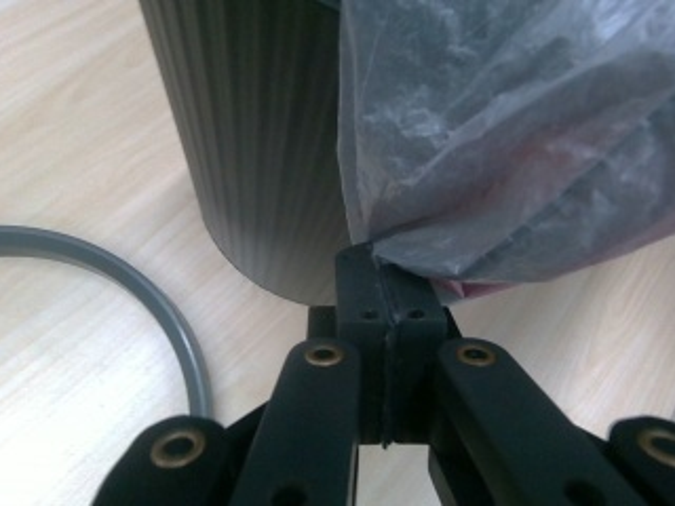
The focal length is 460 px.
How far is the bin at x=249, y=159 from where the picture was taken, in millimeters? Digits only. 167
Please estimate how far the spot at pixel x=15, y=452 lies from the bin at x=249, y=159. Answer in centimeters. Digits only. 22.3
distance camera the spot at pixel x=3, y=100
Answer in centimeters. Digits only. 32.1
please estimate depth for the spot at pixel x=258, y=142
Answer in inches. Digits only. 6.1
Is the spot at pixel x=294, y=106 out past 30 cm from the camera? nope
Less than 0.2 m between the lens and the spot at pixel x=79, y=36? nope
